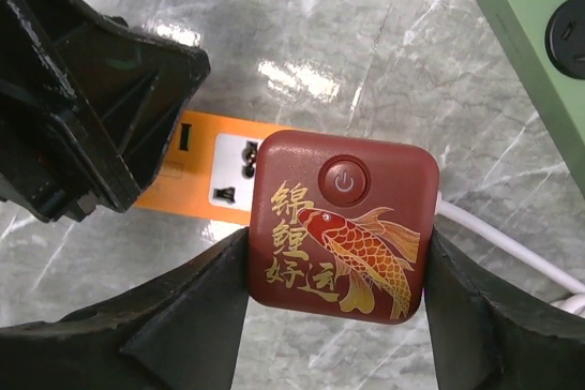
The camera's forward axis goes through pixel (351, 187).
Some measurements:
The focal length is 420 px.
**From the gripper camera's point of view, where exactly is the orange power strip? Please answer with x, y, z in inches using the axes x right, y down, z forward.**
(-2.7, -0.1, 7.7)

